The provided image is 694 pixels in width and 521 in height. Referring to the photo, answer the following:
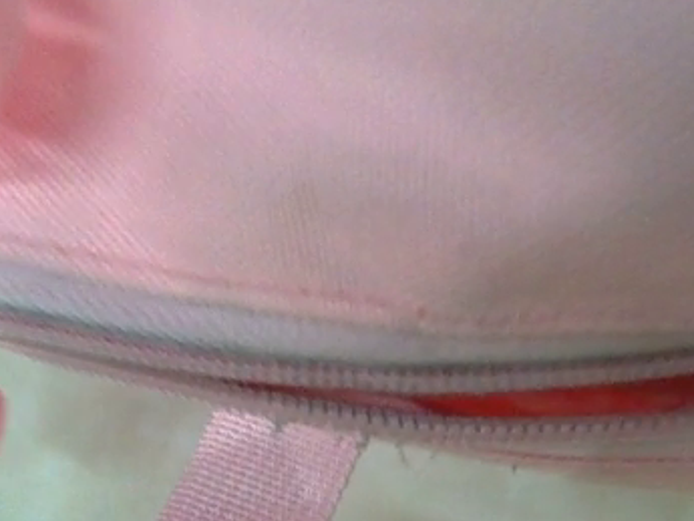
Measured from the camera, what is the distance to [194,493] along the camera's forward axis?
0.441 ft

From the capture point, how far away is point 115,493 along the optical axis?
137 mm

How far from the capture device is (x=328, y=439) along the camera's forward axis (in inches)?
5.36

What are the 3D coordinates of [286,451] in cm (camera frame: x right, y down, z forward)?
(-1.0, 3.3, 13.6)

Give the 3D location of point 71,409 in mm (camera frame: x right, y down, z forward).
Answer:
(-50, 27, 146)

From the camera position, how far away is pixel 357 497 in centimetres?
13.1

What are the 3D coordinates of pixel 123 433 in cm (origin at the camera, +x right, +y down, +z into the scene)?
(-4.0, 3.1, 14.3)

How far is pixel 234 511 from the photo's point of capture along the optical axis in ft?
0.433

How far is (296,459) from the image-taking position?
135 millimetres

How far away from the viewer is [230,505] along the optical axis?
0.435ft

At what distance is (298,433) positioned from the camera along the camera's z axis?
5.41 inches

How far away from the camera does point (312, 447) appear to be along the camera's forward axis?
13.6 cm
